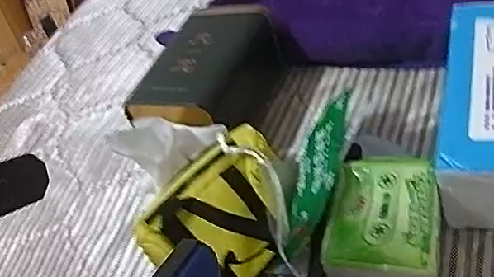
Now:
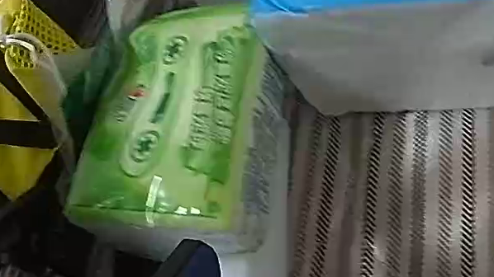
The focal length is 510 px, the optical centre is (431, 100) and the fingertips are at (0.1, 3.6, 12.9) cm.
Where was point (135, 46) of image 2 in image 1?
[356, 174]
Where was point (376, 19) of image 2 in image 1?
out of view
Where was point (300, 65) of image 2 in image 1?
[451, 198]
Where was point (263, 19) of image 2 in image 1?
[443, 172]
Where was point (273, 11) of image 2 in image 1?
[449, 168]
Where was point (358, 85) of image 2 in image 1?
[480, 212]
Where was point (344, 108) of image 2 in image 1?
[464, 224]
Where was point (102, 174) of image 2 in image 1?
[350, 242]
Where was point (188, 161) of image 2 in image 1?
[409, 240]
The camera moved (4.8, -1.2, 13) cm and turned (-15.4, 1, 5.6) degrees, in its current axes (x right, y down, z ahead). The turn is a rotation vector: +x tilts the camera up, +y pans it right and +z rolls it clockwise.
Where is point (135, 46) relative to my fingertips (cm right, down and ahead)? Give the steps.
In image 1: (356, 174)
Lens distortion: too large to triangulate
Estimated depth: about 13.9 cm
Right of the camera: about -9.2 cm
Down from the camera: about -1.7 cm
From the fingertips = (right, down, depth) - fingertips = (-9.2, -1.7, 13.9) - (0.1, 3.6, 12.9) = (-9.3, -5.3, 1.0) cm
Between the fingers? no
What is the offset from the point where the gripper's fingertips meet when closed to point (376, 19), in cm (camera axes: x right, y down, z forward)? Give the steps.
In image 1: out of view, so can't triangulate
Estimated depth: about 13.0 cm
Right of the camera = (x - centre x) * depth / focal length = (376 - 431) * 13.0 / 510 = -1.4 cm
Down from the camera = (y - centre y) * depth / focal length = (19 - 100) * 13.0 / 510 = -2.1 cm
From the fingertips = (right, down, depth) - fingertips = (-1.4, -2.1, 13.0) - (0.1, 3.6, 12.9) = (-1.5, -5.7, 0.1) cm
Between the fingers? no
